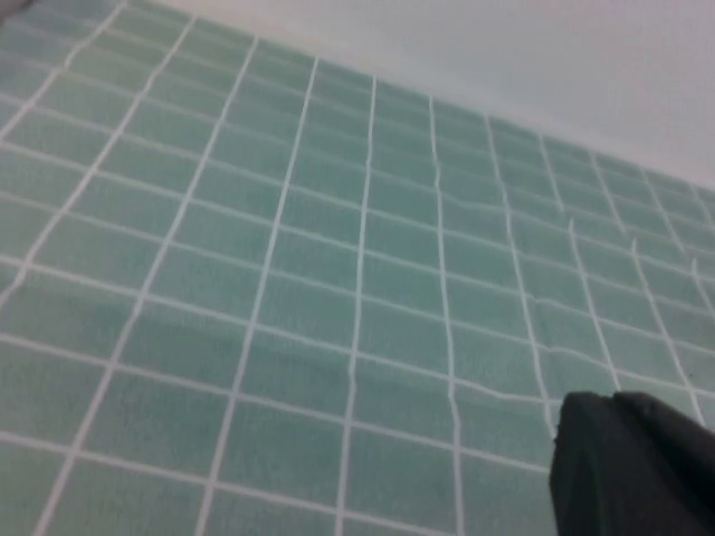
> i need the depth for point (448, 451)
Use centimeters.
29
> between point (617, 210) and point (325, 341) which is further from camera
point (617, 210)
> what is distance of point (454, 484) to the camera
Use centimeters.
28
> does point (380, 331) exceed 70 centimetres in distance from the camera
No
> How far away from the viewer does point (76, 324) sit, in centimeters?
29
